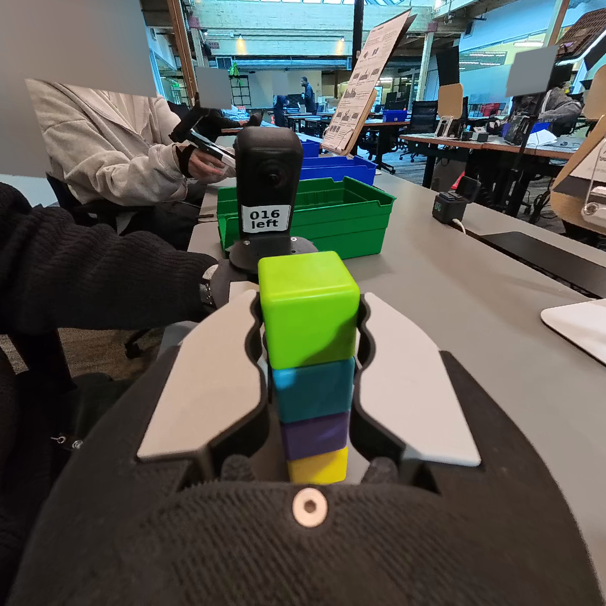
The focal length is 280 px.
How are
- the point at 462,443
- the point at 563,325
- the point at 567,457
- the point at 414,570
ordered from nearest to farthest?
1. the point at 414,570
2. the point at 462,443
3. the point at 567,457
4. the point at 563,325

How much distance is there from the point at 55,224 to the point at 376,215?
434mm

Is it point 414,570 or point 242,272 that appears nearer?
point 414,570

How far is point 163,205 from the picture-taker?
3.259 ft

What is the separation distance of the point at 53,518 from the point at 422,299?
0.420 metres

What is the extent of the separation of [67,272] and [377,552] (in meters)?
0.382

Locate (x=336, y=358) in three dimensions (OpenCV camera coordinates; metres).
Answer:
(0.017, 0.027, 0.134)

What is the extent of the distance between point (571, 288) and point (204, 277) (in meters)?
0.528

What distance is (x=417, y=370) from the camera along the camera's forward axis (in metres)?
0.084

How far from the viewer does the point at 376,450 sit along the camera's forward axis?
2.77 inches

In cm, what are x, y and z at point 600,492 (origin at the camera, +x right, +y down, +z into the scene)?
(21.2, 13.5, 19.2)

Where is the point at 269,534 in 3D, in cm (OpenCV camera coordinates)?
(-0.5, 3.8, 4.6)

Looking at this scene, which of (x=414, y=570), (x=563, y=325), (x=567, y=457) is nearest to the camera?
(x=414, y=570)

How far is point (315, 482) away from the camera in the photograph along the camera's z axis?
184mm

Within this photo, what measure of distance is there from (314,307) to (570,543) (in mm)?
92

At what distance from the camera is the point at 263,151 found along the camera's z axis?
18.6cm

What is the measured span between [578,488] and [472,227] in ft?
1.862

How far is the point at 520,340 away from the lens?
326 mm

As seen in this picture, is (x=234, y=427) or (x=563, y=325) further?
(x=563, y=325)

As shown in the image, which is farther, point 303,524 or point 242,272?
point 242,272

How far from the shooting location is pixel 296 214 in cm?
44.5

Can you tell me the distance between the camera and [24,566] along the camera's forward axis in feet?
0.153

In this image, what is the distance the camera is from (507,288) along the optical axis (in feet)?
1.374
